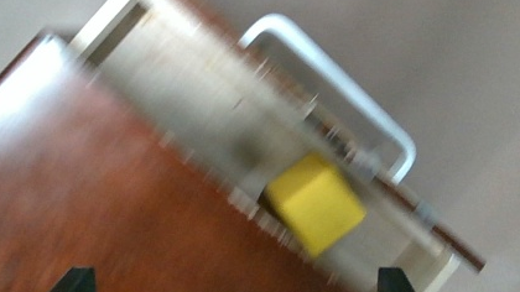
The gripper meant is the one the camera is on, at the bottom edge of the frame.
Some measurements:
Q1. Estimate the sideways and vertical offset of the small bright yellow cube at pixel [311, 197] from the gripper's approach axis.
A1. right 4.1 cm and down 2.4 cm

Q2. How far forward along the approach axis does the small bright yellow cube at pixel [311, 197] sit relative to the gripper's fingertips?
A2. about 17.7 cm

